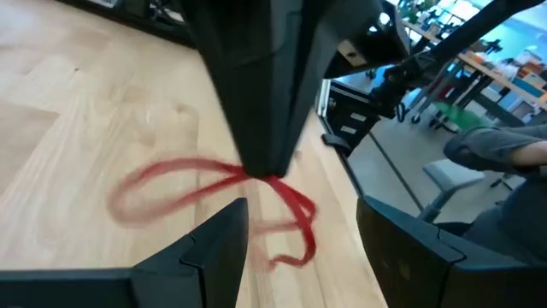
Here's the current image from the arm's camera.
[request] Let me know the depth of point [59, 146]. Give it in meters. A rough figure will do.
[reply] 0.25
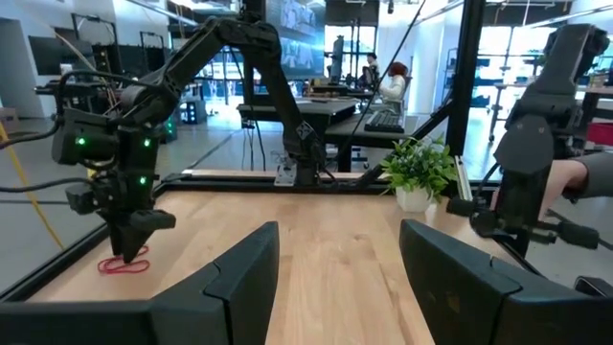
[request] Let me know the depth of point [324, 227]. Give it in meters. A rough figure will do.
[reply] 0.62
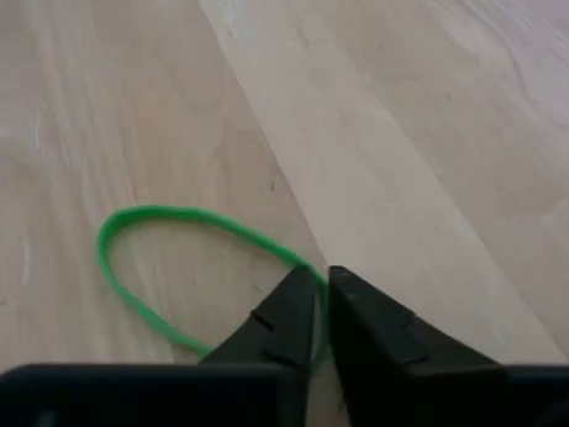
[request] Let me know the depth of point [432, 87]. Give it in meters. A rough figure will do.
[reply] 0.14
